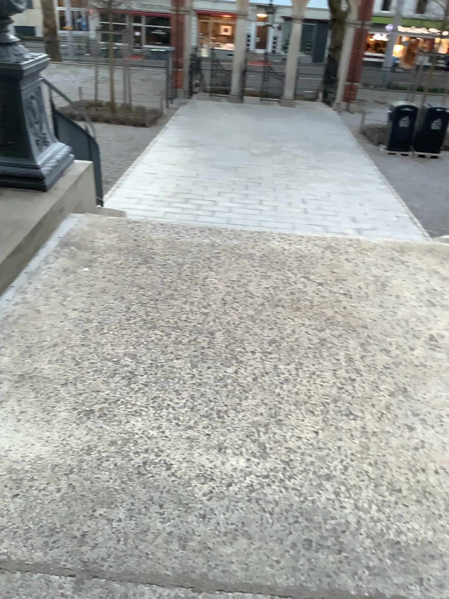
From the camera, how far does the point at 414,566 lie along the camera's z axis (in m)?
1.43

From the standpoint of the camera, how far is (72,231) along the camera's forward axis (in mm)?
3248

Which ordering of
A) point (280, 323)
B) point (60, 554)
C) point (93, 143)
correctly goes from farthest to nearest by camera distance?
point (93, 143), point (280, 323), point (60, 554)

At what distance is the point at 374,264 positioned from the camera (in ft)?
10.1

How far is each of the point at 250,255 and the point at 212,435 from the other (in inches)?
59.5

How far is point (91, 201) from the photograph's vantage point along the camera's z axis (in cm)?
388

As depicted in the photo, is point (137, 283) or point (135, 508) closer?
point (135, 508)

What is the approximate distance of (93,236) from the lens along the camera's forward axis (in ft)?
10.5

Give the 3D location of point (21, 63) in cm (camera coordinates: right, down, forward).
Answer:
(-128, -145, 312)

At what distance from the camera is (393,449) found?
5.93 feet

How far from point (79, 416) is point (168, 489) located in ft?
1.54

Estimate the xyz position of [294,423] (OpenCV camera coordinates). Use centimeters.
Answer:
(27, 50, 188)

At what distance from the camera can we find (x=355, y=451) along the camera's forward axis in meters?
1.78

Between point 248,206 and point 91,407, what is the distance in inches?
101

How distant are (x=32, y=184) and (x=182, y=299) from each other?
146 centimetres

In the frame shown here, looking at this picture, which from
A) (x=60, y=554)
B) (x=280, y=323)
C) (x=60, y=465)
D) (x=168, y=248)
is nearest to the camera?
(x=60, y=554)

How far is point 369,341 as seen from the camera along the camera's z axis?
2369 mm

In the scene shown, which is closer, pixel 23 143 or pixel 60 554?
pixel 60 554

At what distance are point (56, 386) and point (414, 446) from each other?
4.58 feet

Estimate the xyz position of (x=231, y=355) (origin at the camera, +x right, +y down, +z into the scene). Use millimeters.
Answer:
(36, 281, 2211)

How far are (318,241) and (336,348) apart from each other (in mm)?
1217

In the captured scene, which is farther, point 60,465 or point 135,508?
point 60,465

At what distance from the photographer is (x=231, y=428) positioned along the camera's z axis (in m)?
1.84
